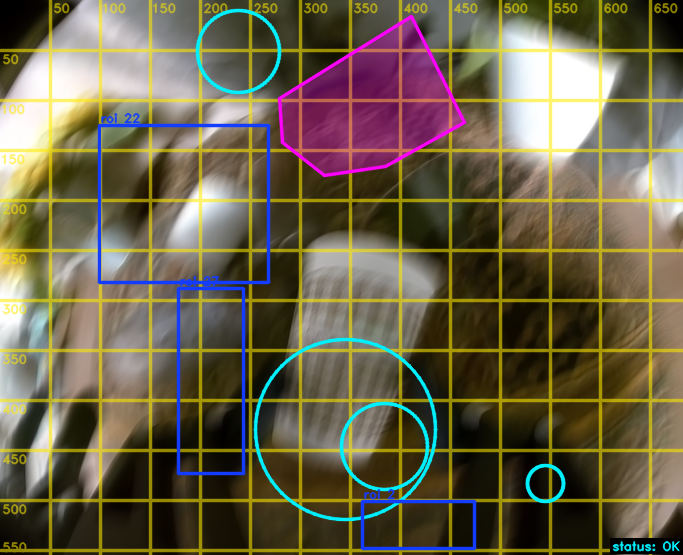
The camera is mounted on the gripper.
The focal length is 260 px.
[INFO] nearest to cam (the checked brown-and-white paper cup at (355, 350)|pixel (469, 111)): The checked brown-and-white paper cup at (355, 350).
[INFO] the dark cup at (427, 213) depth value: 150 mm.
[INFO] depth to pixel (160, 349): 152 mm.
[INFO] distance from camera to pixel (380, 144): 252 mm.
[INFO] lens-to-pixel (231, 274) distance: 231 mm.
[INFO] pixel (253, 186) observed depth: 181 mm.
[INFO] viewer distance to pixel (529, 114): 155 mm.
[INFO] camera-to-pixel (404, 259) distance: 105 mm.
